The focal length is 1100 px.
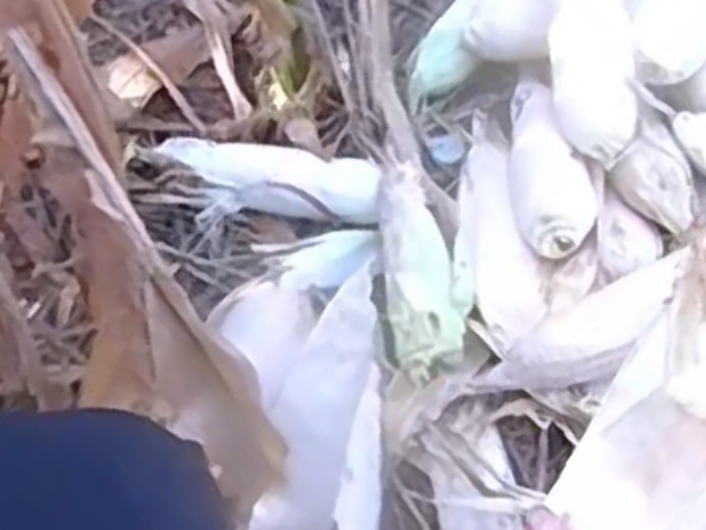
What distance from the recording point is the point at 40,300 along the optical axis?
851 mm

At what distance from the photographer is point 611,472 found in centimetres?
43.8

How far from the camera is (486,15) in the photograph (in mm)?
914

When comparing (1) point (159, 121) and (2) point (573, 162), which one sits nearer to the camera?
(2) point (573, 162)

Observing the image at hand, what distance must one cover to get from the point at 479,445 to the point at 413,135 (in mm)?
275

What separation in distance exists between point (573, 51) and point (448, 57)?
129mm

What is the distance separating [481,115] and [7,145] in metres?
0.38

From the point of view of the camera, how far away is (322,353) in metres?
0.54

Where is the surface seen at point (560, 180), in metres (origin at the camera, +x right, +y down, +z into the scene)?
(0.157, -0.064, 0.821)

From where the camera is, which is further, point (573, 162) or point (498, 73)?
point (498, 73)

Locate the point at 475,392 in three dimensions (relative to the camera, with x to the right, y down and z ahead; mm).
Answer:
(85, 88, 762)

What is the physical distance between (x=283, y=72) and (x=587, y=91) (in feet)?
0.88

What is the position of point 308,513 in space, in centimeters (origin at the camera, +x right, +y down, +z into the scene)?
(-2.1, 12.5, 56.7)

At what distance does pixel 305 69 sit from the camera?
3.103 ft

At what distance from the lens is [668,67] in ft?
2.74

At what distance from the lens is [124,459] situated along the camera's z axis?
0.40m

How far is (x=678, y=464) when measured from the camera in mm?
419

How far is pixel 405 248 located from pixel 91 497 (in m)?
0.45

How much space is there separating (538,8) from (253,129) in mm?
263

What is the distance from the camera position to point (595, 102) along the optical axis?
81.8 cm
